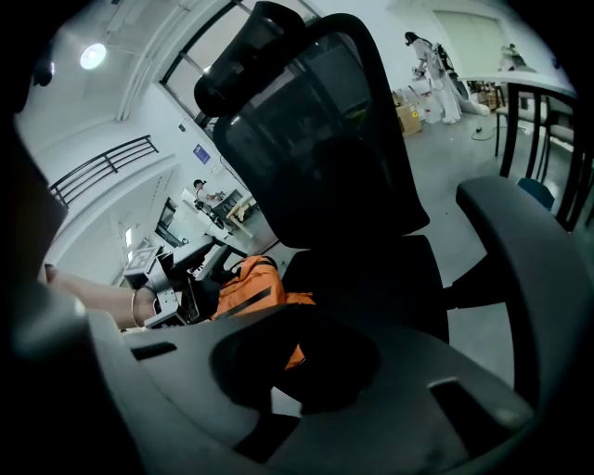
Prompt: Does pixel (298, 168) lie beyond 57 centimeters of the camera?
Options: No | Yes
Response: No

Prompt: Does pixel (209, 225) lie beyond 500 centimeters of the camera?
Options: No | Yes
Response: No

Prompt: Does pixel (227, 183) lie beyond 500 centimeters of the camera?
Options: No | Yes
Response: No

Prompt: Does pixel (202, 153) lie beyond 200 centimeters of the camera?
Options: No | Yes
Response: Yes

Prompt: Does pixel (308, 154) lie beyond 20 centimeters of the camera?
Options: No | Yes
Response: Yes

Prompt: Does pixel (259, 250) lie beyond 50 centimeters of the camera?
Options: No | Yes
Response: Yes

